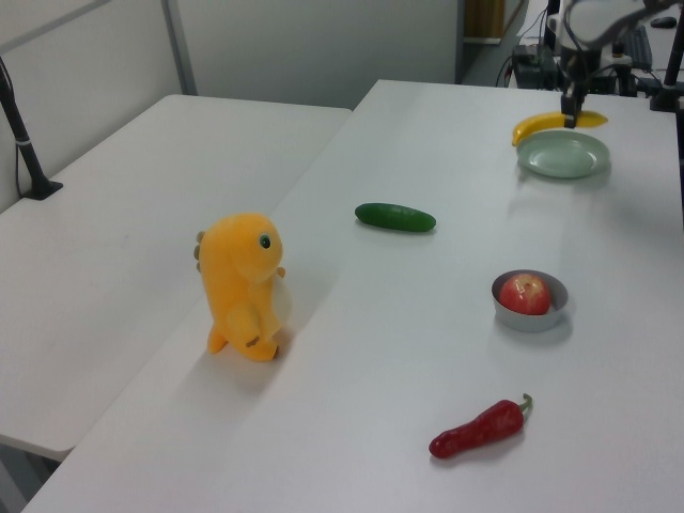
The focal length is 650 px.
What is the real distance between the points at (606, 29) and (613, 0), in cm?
4.6
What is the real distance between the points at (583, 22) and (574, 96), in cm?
21.1
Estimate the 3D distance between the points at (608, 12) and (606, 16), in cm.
0.7
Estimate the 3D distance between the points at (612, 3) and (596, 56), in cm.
21.8
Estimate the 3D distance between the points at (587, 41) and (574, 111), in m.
0.226
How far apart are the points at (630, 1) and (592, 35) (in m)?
0.080
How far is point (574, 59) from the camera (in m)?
1.245
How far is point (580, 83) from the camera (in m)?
1.289
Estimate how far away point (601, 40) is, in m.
1.079
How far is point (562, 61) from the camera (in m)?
1.269
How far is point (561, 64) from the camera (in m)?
1.277
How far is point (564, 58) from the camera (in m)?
1.259
